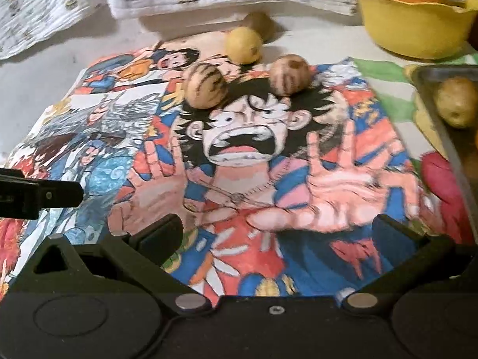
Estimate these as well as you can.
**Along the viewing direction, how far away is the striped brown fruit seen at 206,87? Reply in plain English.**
Around 311 mm.

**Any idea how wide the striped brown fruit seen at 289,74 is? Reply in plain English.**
About 48 mm across.

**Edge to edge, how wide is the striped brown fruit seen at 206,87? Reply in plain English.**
I'd estimate 51 mm.

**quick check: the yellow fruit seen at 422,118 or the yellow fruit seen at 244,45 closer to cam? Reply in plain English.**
The yellow fruit seen at 422,118 is closest.

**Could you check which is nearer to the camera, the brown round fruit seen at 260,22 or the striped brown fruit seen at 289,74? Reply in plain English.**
Going with the striped brown fruit.

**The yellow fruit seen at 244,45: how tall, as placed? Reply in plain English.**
It's 49 mm tall.

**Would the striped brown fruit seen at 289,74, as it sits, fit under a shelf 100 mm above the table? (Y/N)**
Y

